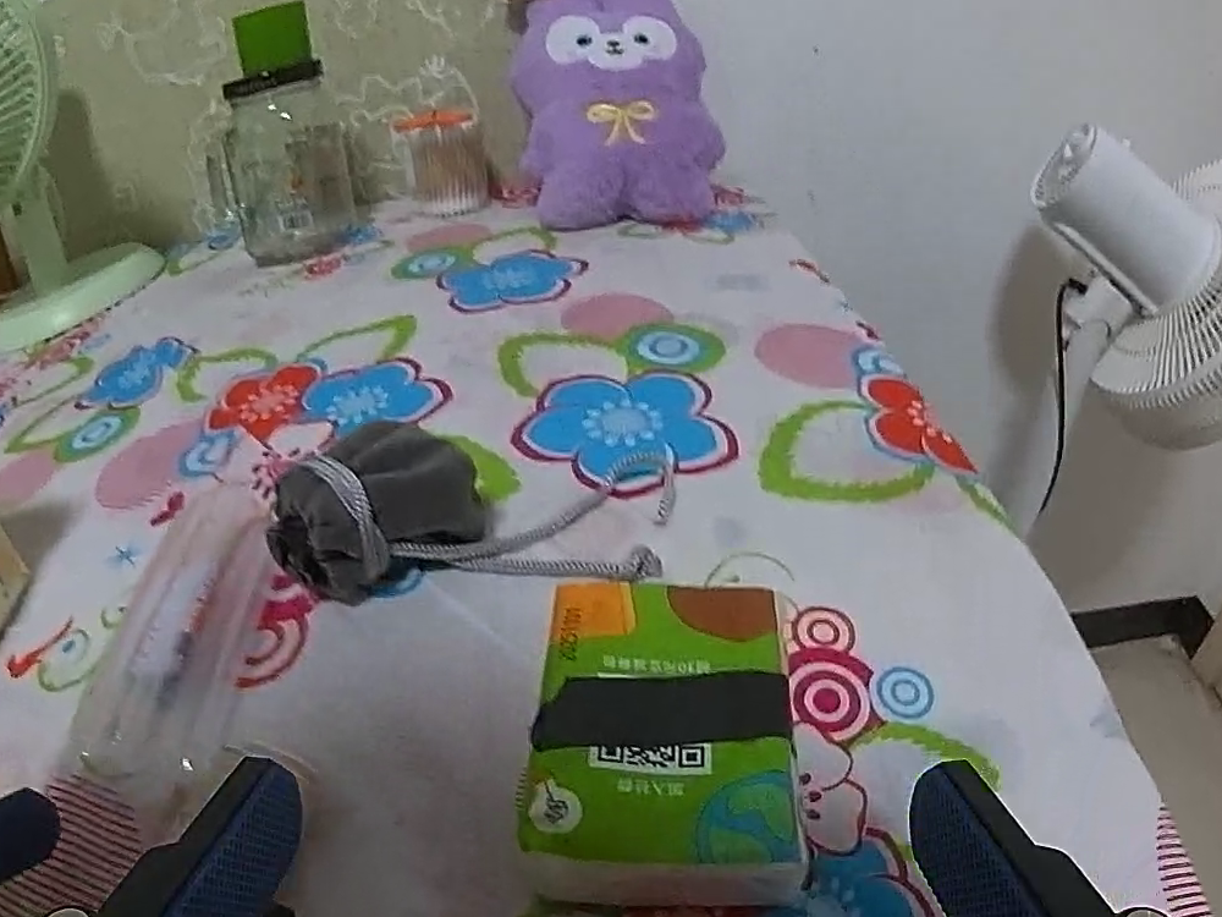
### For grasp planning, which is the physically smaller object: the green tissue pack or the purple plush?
the green tissue pack

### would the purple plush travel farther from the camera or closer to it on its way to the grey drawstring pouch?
closer

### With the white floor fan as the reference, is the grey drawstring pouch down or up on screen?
down

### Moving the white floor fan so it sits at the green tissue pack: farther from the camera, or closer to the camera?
closer

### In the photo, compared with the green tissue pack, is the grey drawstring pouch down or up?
up

